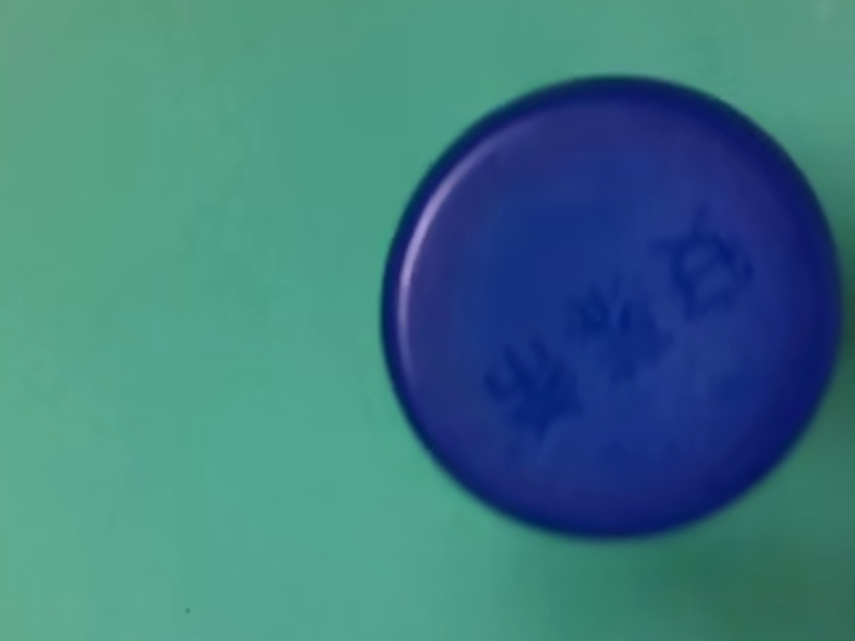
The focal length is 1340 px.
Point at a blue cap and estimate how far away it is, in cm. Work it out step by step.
Position in the image: (615, 302)
Edge pixels: (452, 147), (773, 467)
Span in the image = √((773 - 452)² + (467 - 147)²) = 453 px
True span ≈ 5.2 cm
Distance from the camera = focal length × true span / span in the image = 1340 × 5.2 / 453 = 15.4 cm
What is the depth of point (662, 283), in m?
0.152
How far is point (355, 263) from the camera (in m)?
0.324
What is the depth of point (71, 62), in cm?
31.9
